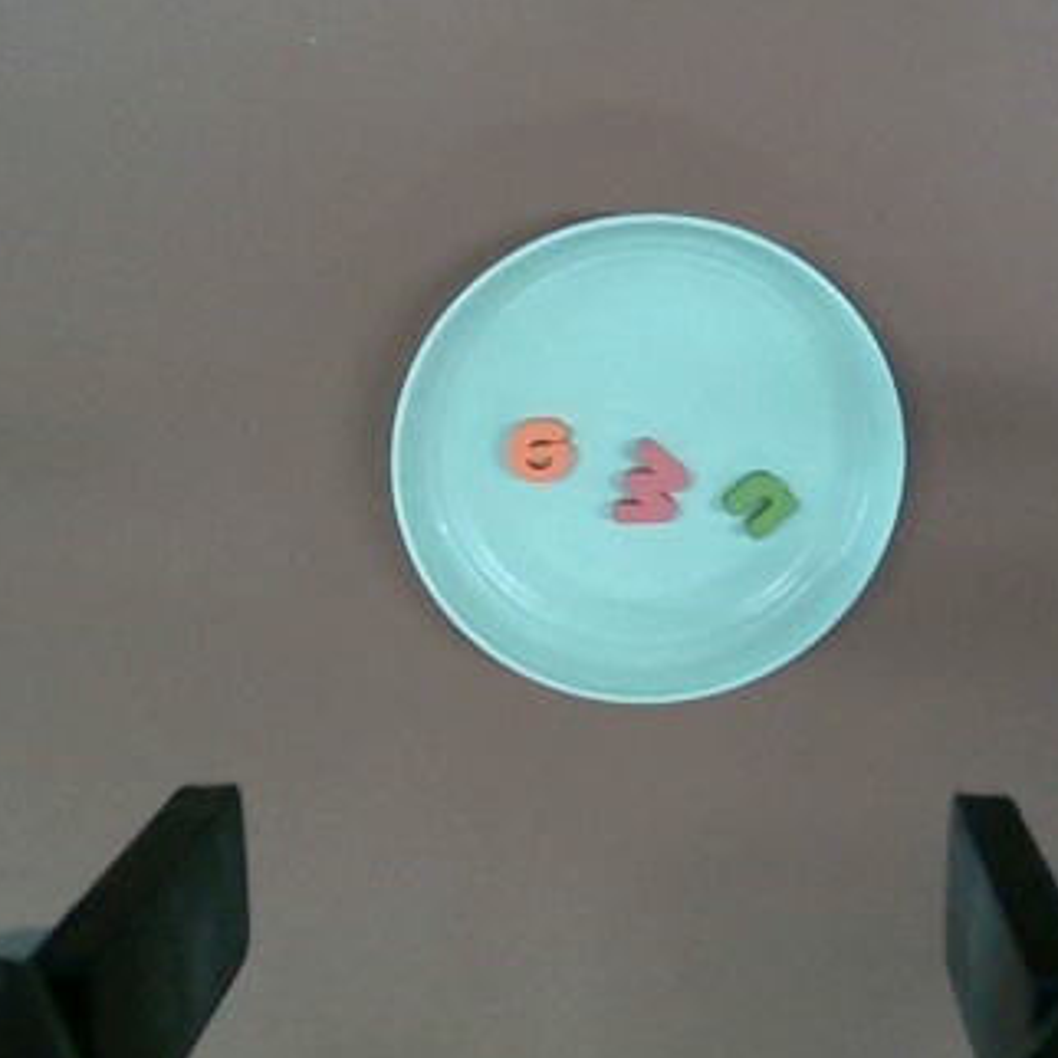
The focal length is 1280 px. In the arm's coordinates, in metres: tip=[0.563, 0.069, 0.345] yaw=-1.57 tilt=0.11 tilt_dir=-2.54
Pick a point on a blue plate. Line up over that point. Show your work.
Blue plate: at (671, 330)
Going straight down, the gripper lands at: (597, 337)
Offset right in the picture ≈ 0.029 m
Offset up in the picture ≈ 0.002 m
Picture right, in the arm's axes = (cos(yaw), sin(yaw)) = (cos(-1.57), sin(-1.57)) = (0.001, -1.000)
Picture up, in the arm's axes = (-sin(yaw), cos(yaw)) = (1.000, 0.001)
Move = offset right × picture right + offset up × picture up = 0.029 × (0.001, -1.000) + 0.002 × (1.000, 0.001) = (0.002, -0.029) m
New position = tip + move = (0.563, 0.069) + (0.002, -0.029) = (0.565, 0.040) m
Distance to move = √(0.002² + (-0.029)²) = 0.029 m
Lined up already (within 0.02 m)? 0.029 ≥ 0.02, so no
